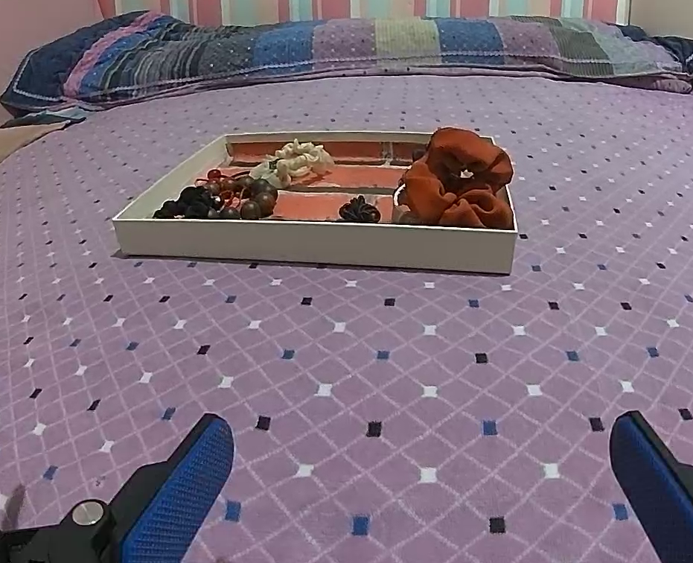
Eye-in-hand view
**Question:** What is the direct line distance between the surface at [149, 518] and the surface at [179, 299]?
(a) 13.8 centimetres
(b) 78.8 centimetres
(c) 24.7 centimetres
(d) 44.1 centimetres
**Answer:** (c) 24.7 centimetres

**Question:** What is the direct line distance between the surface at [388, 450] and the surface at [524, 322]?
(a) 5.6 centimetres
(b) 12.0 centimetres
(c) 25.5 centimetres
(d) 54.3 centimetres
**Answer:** (b) 12.0 centimetres

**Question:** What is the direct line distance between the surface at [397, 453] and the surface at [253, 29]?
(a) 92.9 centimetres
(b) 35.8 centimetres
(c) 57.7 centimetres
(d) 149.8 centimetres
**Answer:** (d) 149.8 centimetres

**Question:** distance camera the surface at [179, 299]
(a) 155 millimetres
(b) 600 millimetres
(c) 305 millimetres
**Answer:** (c) 305 millimetres

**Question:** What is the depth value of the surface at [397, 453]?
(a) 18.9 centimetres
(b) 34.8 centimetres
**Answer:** (a) 18.9 centimetres

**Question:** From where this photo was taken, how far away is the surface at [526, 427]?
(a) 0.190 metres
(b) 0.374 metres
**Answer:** (a) 0.190 metres

